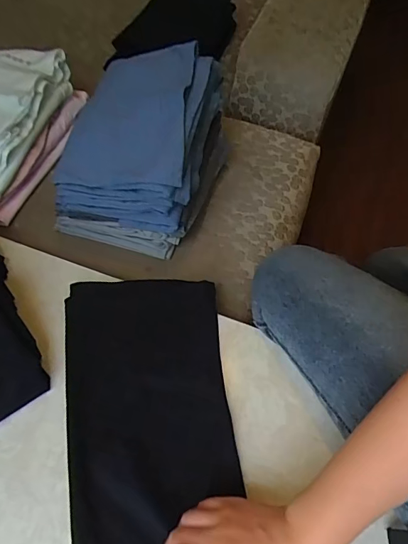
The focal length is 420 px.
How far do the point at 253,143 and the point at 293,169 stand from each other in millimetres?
93

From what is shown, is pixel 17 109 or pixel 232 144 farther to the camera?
pixel 232 144

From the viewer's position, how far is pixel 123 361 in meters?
0.50

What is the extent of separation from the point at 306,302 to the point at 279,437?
147 millimetres

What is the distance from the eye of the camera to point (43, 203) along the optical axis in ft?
2.28

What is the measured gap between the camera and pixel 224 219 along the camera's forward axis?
0.68m

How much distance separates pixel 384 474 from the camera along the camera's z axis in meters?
0.30

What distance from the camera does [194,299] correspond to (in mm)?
534

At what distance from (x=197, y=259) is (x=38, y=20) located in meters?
0.68

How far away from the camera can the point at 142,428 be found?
0.46m

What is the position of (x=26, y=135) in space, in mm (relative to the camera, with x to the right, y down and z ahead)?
(-280, -216, 668)

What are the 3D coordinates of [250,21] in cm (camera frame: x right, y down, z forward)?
(11.3, -60.8, 102.6)

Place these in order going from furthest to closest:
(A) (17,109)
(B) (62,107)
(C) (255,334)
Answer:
(B) (62,107) → (A) (17,109) → (C) (255,334)

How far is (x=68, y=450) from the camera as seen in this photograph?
43.7 centimetres

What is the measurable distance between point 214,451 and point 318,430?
0.11m

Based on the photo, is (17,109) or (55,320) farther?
(17,109)

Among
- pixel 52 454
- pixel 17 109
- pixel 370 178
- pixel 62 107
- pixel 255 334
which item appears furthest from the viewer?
pixel 370 178

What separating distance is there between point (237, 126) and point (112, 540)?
27.14 inches

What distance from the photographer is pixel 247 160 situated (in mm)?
762

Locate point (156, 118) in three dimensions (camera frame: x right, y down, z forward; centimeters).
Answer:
(-6.3, -20.3, 55.9)

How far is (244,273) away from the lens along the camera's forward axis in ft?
2.02

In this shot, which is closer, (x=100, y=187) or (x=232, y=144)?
(x=100, y=187)

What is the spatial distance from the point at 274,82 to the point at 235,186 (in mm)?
232
